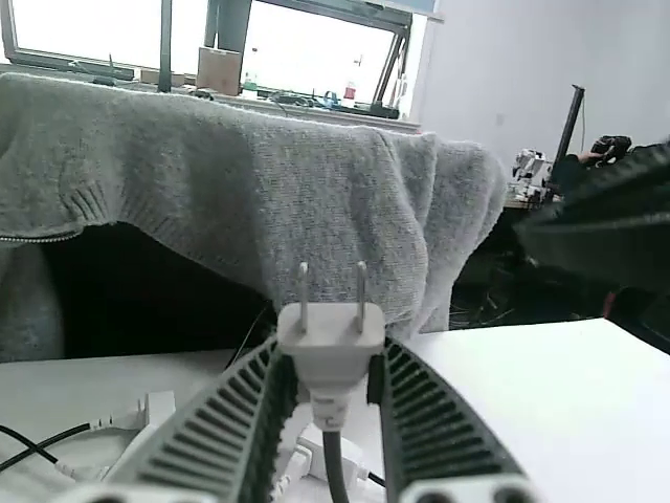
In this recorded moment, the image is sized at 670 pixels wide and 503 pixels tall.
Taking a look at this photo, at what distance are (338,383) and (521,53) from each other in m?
2.854

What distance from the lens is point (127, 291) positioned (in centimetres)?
44.1

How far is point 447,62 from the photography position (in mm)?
2480

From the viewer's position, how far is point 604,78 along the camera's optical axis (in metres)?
2.693

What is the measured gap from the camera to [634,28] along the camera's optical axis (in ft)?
8.616

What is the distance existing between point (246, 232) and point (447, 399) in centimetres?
30.1

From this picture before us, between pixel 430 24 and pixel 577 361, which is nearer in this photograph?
pixel 577 361

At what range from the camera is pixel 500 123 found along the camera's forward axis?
266.9 centimetres

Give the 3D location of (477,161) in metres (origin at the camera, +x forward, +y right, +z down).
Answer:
(0.440, 0.140, -0.079)

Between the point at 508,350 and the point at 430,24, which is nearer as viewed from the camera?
the point at 508,350

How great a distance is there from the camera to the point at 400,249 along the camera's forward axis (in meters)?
0.395

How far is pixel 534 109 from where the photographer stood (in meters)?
2.679

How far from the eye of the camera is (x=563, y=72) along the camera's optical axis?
2.640 meters

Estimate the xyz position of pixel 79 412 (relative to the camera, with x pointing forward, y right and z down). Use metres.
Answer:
(0.336, -0.175, 0.116)

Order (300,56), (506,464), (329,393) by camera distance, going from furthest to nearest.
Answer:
1. (300,56)
2. (329,393)
3. (506,464)

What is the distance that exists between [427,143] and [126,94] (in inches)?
9.71

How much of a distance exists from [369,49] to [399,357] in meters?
2.570

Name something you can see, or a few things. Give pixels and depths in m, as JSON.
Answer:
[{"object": "white two-prong plug", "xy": [330, 329], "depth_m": 0.117}, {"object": "grey knitted cloth", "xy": [209, 177], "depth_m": 0.367}]
